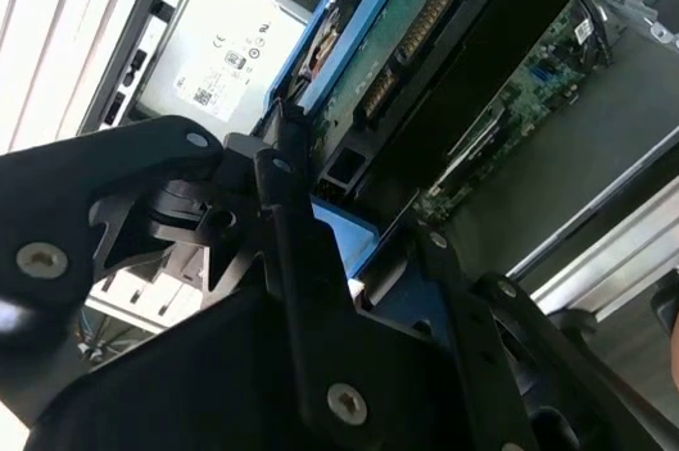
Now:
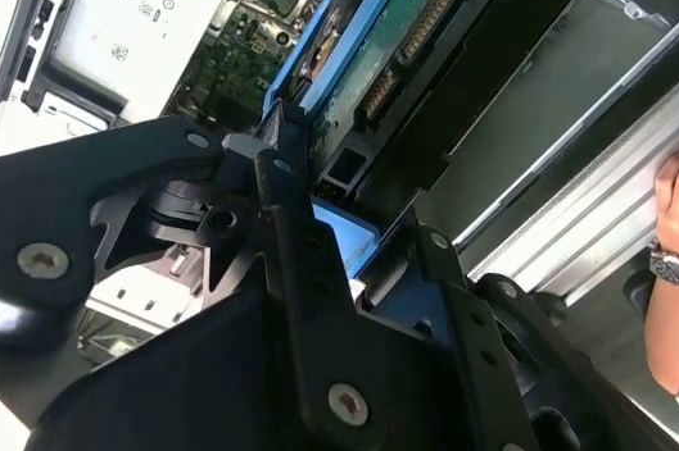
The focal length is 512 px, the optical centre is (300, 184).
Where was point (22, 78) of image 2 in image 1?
[109, 121]
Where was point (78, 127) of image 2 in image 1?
hidden
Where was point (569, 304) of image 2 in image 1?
[599, 320]
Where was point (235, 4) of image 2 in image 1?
hidden
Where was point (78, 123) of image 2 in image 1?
hidden
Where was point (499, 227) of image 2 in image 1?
[556, 259]
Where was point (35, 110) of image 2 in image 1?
hidden
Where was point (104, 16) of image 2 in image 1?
[191, 63]
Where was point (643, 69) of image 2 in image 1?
out of view
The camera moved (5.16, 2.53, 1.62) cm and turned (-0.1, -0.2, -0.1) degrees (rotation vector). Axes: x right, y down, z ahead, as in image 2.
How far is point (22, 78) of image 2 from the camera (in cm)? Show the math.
Match in image 1: (109, 121)
Lens distortion: small
With the camera's turn undone = (109, 121) rotated by (0.1, 0.2, 0.1) degrees = (111, 120)
Disparity in x = 111 − 22 = 89 px
Pixels from centre = 111 − 300 = -189 px
Depth = (focal length × move right − pixels from centre × move ahead) / disparity = (512 × 5.16 − (-189) × 1.62) / 89 = (2641.92 − (-306.18)) / 89 = 2948.1 / 89 = 33.1 cm
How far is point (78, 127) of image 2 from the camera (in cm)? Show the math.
Match in image 1: hidden, so can't triangulate
Depth by eye ≈ 34.0 cm
